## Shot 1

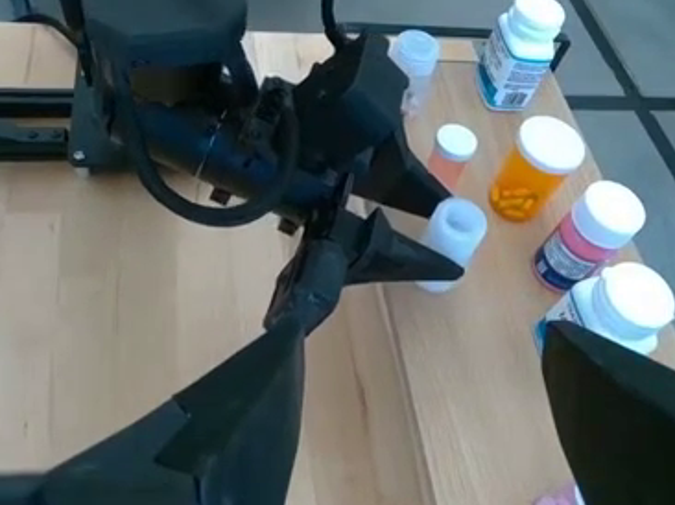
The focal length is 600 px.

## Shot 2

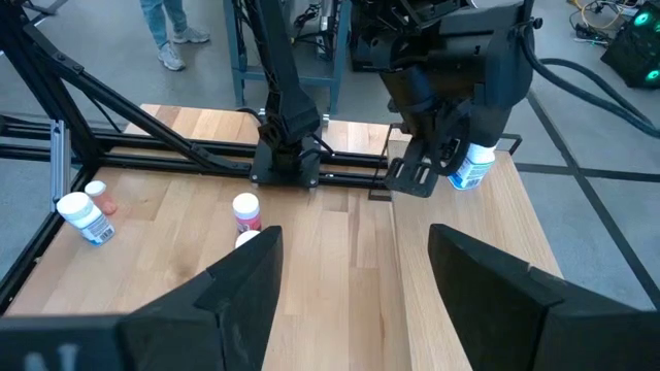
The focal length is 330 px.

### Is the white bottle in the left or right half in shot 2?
left

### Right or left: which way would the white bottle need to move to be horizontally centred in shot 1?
left

